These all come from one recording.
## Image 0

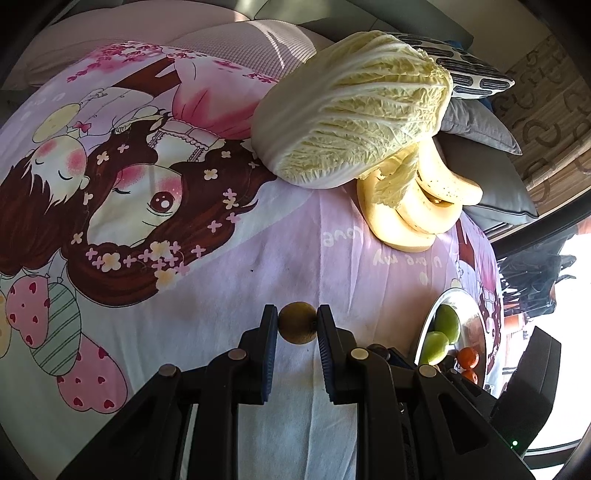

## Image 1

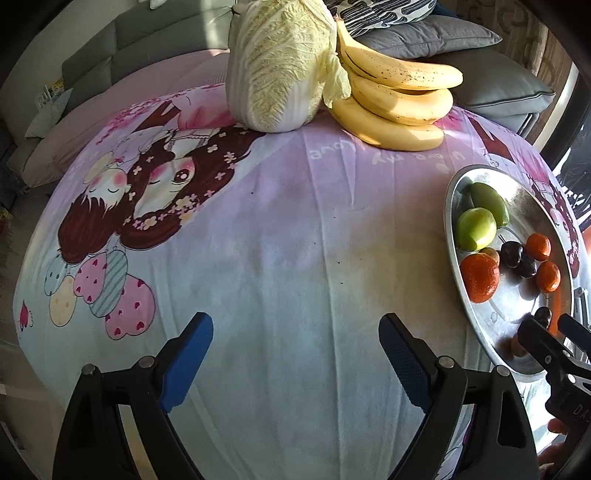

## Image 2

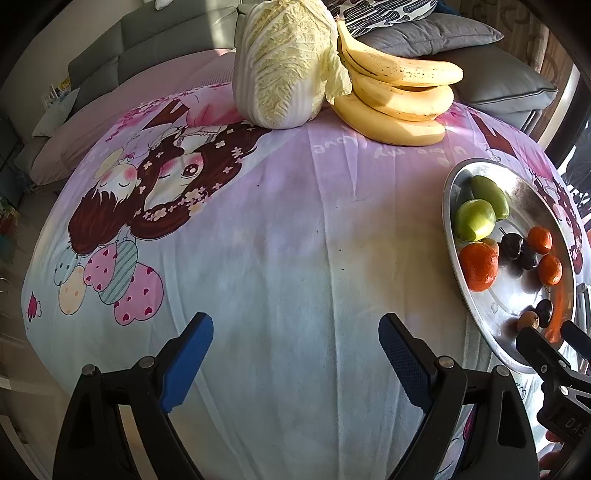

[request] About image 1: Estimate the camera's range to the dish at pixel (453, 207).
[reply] 16.3 centimetres
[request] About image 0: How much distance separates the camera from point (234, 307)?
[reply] 15.9 centimetres
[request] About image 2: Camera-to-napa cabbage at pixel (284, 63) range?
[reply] 15.3 centimetres
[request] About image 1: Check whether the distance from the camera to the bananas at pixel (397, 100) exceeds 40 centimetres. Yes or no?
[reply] no
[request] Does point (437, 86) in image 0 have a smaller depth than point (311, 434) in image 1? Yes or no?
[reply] yes
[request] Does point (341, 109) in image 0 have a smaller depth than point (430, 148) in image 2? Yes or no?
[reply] yes
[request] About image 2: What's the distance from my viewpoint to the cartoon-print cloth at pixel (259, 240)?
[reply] 18.9 centimetres
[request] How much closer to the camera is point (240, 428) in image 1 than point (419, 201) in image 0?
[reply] 8.5 centimetres
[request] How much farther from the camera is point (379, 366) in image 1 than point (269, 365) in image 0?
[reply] 5.8 centimetres
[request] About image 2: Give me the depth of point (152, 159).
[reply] 24.9 centimetres
